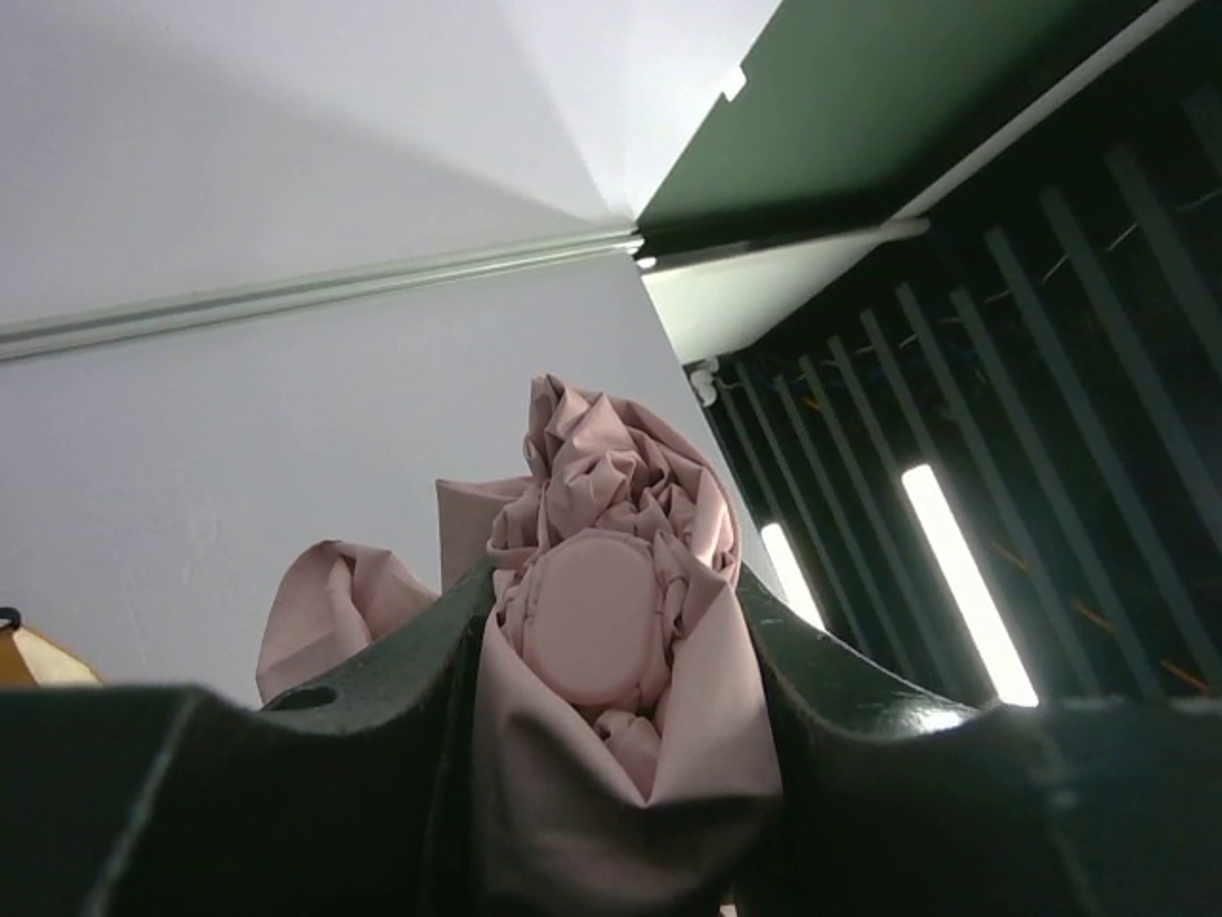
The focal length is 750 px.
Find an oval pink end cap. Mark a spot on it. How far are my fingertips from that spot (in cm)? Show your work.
Where the fingertips would meet: pixel (612, 559), depth ≈ 14.9 cm
Oval pink end cap: pixel (592, 612), depth ≈ 9.9 cm
Forward = object depth − fingertip depth = 9.9 − 14.9 = -5.0 cm
Right of the fingertips ≈ -0.2 cm
Down from the fingertips ≈ 0.0 cm
Straight-line distance = √(forward² + right² + down²) = √((-5.0)² + (-0.2)² + 0.0²) = 5.0 cm
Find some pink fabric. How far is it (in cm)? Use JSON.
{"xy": [625, 778], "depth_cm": 8.1}
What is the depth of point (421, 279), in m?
0.908
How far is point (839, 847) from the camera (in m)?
0.060
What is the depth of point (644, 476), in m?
0.123
